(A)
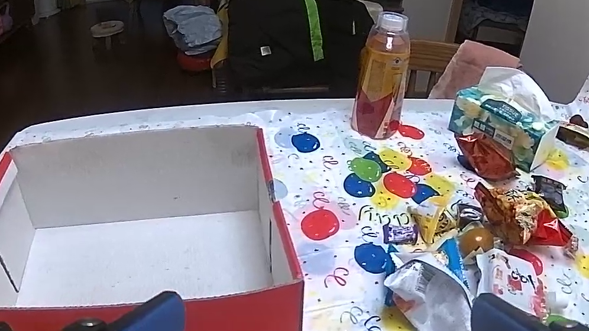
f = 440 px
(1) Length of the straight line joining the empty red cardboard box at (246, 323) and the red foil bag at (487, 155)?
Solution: 42.4 cm
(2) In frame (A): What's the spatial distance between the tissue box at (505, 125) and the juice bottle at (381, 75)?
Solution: 20.3 cm
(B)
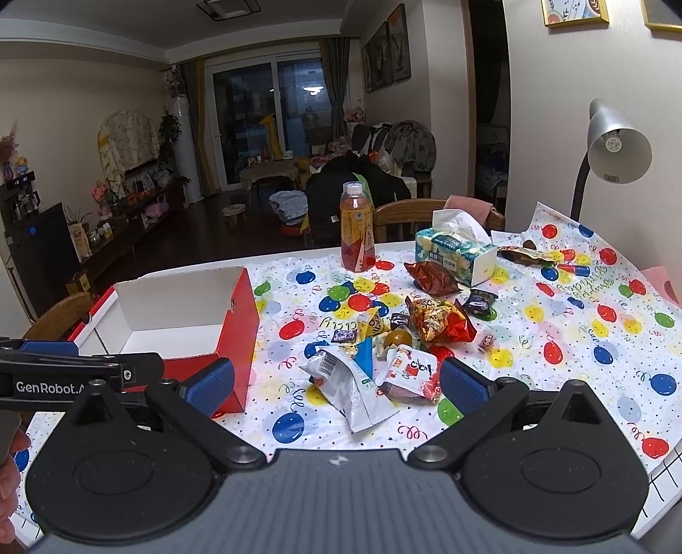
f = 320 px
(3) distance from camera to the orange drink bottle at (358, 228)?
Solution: 62.9 cm
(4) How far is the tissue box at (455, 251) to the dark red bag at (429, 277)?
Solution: 7.8 cm
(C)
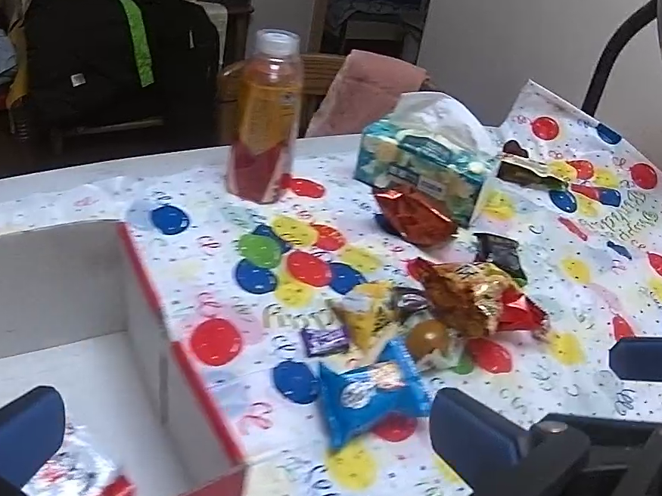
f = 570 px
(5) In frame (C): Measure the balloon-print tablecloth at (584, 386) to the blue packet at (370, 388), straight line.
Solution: 22.8 cm
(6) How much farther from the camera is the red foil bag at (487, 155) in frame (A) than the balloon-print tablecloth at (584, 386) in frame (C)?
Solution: 14.3 cm
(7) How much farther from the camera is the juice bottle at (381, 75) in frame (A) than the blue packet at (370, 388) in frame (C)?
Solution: 21.7 cm
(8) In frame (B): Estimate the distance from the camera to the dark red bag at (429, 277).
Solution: 56.6 cm
